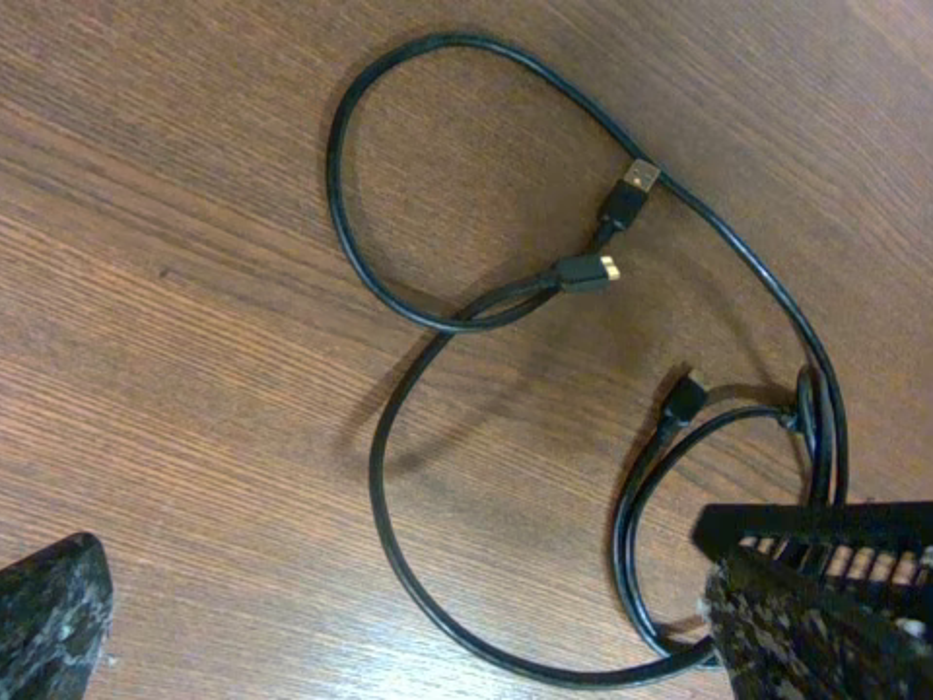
Q1. How far back from the lens is the small plug near <586, 273> in centimetres?
A1. 27.8 cm.

Q2. Which way is the small plug near <586, 273> from the gripper, left or right?
A2. Right.

